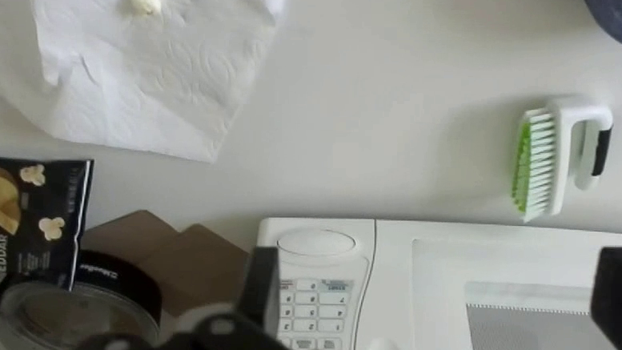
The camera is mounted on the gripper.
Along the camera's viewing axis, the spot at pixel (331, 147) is 47 cm out.
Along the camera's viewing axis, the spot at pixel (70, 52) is 41 cm out.
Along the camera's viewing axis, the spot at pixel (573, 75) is 40 cm out.
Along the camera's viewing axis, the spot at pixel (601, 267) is 15 cm out.
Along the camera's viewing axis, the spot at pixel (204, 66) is 41 cm out.
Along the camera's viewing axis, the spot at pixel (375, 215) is 52 cm out.
